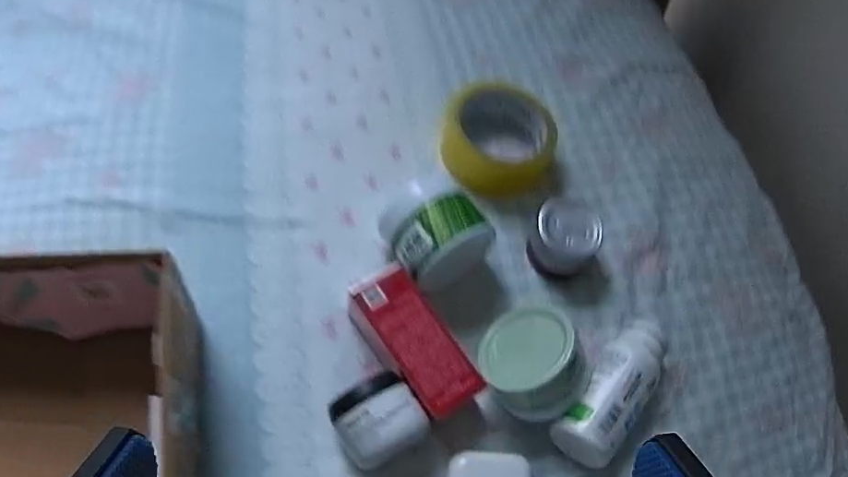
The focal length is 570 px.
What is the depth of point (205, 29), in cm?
50.0
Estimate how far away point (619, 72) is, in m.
0.537
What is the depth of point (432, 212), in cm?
37.1
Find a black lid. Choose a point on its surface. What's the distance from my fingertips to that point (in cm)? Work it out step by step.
Where the fingertips would meet: pixel (397, 423), depth: about 13.1 cm
Black lid: pixel (378, 381), depth: about 33.4 cm
Ahead = object depth - fingertip depth = 33.4 - 13.1 = 20.3 cm
Right of the fingertips: about -1.2 cm
Down from the fingertips: about 2.9 cm
Distance = sqrt(ahead^2 + right^2 + down^2) = sqrt(20.3^2 + (-1.2)^2 + 2.9^2) = 20.5 cm
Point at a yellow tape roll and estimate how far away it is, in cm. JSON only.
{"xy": [512, 124], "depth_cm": 47.8}
